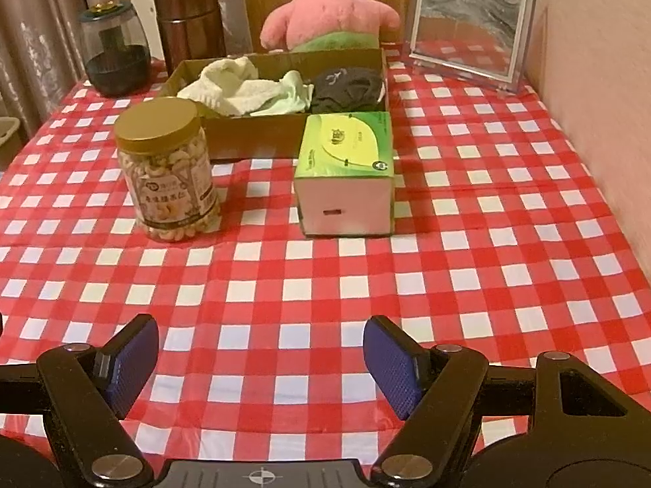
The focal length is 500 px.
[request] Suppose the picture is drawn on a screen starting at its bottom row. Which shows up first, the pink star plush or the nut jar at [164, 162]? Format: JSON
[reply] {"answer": "the nut jar"}
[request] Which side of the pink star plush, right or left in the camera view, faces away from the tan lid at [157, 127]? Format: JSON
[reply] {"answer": "right"}
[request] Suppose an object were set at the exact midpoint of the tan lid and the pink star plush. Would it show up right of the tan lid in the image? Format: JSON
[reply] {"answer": "yes"}
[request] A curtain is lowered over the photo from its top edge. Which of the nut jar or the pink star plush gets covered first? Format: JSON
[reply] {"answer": "the pink star plush"}
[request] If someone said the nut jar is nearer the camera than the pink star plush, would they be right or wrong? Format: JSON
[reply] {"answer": "right"}
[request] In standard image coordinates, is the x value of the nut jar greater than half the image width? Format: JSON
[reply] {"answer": "no"}
